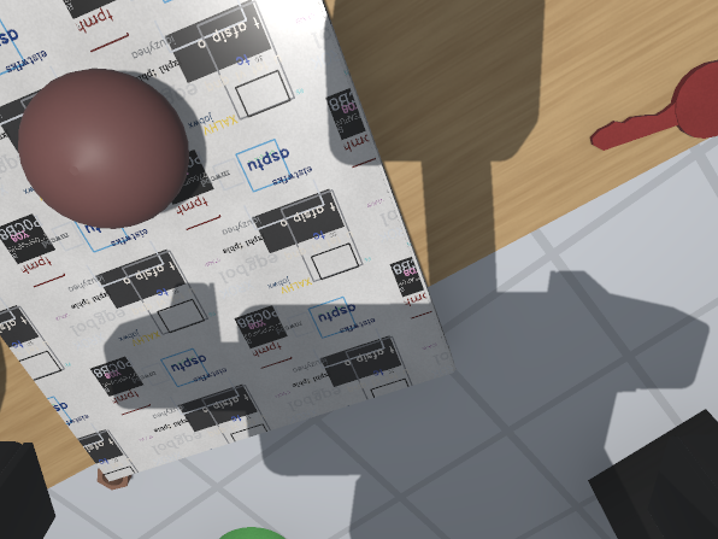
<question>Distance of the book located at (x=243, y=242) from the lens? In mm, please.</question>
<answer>The camera is 191mm from the book located at (x=243, y=242).</answer>
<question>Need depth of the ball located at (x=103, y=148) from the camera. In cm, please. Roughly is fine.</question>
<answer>Around 14cm.</answer>
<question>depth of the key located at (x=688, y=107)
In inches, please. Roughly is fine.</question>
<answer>I'd say 7in.</answer>
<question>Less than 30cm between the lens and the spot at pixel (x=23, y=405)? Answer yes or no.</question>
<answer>yes</answer>
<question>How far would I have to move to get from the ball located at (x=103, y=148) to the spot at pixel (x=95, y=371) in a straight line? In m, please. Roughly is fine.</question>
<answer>Estimated: 0.11m.</answer>
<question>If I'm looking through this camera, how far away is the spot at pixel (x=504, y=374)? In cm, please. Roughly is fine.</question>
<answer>That's 24cm.</answer>
